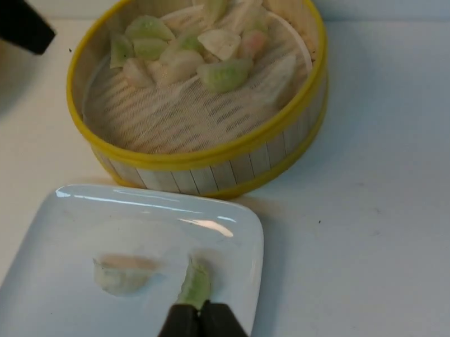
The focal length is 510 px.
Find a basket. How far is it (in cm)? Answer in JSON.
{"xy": [219, 171], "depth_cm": 45.8}
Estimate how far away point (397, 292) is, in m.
0.41
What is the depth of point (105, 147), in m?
0.47
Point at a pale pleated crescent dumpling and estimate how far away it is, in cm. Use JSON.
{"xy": [224, 76], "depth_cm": 51.5}
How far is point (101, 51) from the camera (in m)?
0.57
